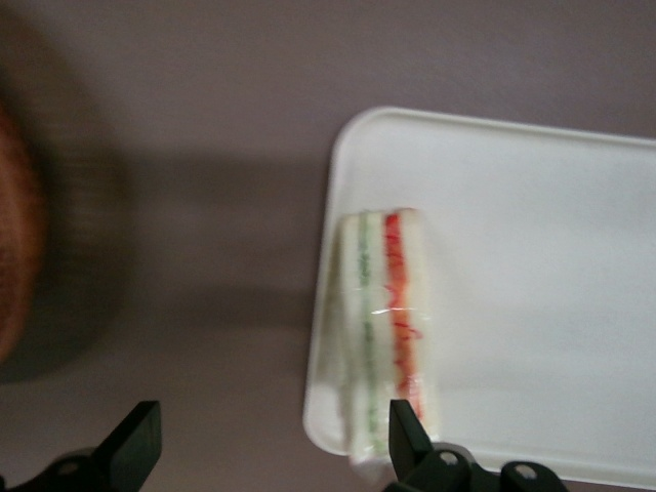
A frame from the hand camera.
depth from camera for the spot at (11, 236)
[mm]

228

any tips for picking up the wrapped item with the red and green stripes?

Grip it lightly by the sides, since it looks soft and could get squashed.

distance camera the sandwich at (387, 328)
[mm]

232

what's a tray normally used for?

holding or carrying items

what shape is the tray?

It looks rectangular with rounded corners.

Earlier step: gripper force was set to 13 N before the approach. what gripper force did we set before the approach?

It was set to 13 N.

